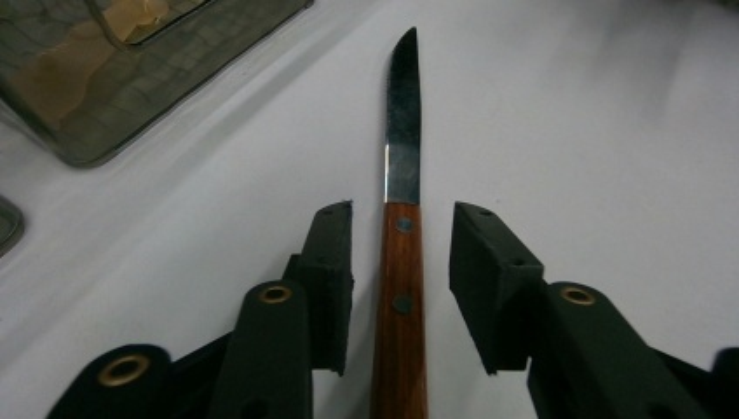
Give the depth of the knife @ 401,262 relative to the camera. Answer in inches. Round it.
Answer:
5 in.
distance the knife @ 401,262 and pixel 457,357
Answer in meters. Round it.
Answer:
0.03 m.
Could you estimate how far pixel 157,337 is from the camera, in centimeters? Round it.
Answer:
11 cm.
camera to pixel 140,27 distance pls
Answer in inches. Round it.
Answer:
7 in.
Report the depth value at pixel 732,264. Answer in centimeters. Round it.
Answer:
14 cm.
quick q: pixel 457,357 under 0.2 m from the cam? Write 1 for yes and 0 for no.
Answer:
1
